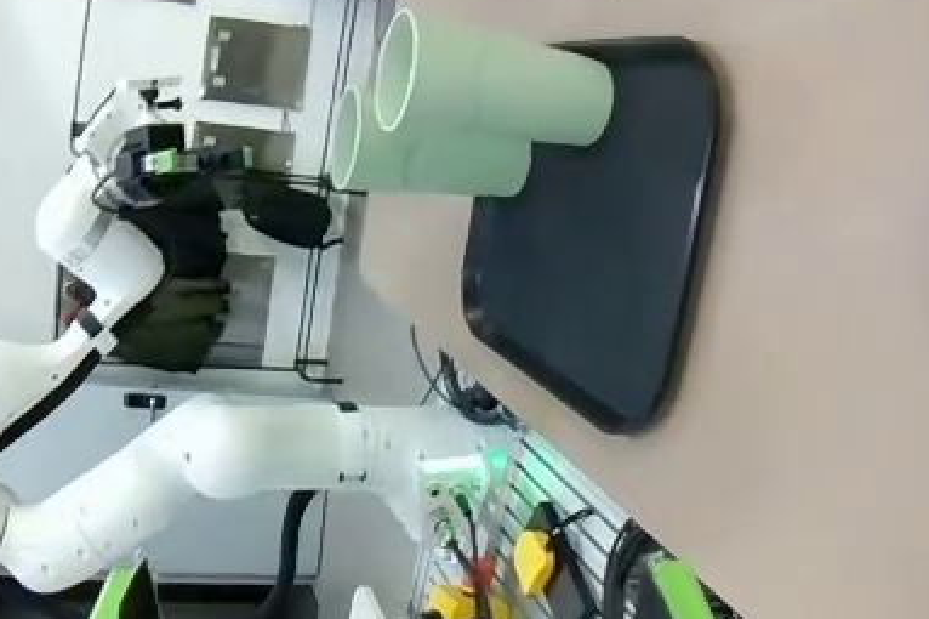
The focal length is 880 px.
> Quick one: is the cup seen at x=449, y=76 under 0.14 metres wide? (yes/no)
Yes.
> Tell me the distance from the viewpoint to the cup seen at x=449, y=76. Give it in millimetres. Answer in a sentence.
The cup seen at x=449, y=76 appears at a camera distance of 562 millimetres.
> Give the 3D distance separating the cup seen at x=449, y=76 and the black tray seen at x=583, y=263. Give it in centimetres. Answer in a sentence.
The distance of the cup seen at x=449, y=76 from the black tray seen at x=583, y=263 is about 18.0 centimetres.
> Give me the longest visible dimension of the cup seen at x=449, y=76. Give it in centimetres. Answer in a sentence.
The longest side of the cup seen at x=449, y=76 is approximately 17.2 centimetres.
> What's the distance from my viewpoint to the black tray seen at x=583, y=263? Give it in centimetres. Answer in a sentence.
Along the camera's viewing axis, the black tray seen at x=583, y=263 is 64.8 centimetres out.
